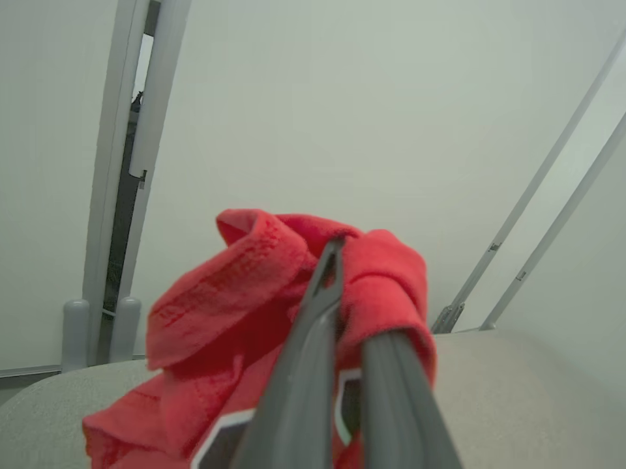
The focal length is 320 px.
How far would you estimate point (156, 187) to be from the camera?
0.54 m

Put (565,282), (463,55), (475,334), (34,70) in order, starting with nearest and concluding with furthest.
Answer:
(34,70) → (463,55) → (475,334) → (565,282)

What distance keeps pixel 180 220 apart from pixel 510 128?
0.80m

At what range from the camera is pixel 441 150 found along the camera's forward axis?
0.72m

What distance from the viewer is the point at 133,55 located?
44.2cm

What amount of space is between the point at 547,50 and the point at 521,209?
0.50 m

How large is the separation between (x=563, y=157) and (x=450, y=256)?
0.47 meters

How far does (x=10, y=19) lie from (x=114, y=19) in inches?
4.21

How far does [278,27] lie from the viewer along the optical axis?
1.550ft

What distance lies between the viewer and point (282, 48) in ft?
1.61

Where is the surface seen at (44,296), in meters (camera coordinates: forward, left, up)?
(0.566, 0.446, -0.103)

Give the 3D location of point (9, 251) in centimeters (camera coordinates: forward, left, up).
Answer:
(50.7, 45.3, -2.5)

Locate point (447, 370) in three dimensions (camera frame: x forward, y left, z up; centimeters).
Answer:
(54.3, -23.8, -24.5)

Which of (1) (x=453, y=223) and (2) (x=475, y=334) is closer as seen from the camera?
(2) (x=475, y=334)

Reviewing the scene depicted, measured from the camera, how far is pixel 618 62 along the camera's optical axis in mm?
733

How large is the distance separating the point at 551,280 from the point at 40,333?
4.140 feet

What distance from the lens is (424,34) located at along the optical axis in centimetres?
54.9

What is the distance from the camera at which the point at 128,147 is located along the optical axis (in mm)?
503

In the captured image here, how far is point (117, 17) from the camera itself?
16.24 inches

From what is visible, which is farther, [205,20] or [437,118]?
[437,118]

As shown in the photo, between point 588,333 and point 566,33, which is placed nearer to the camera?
point 566,33

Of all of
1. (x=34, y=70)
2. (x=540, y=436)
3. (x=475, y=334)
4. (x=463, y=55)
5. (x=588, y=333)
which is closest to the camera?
(x=34, y=70)

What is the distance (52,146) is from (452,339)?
756mm
